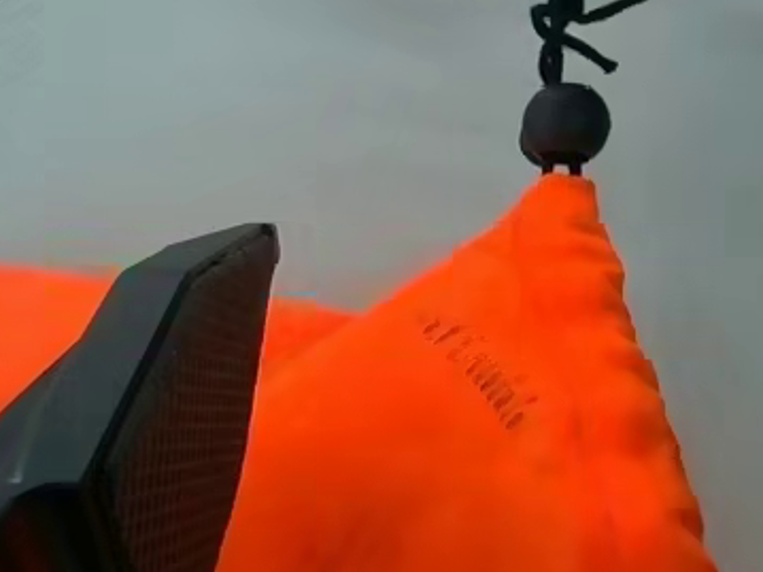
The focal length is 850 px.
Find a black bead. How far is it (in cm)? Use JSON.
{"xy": [568, 124], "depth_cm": 15.6}
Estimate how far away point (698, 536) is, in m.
0.113
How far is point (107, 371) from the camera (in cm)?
6.6
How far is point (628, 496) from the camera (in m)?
0.114
